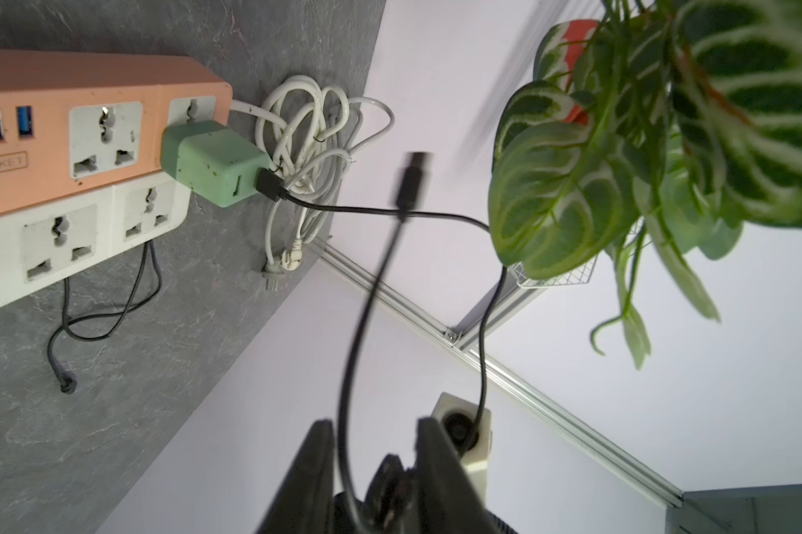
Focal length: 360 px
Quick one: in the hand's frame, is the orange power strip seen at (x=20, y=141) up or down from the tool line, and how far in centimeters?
up: 5.6

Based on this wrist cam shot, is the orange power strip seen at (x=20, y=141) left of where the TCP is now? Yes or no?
yes

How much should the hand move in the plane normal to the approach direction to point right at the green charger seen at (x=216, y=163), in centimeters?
left: 8.1, then up: 3.4

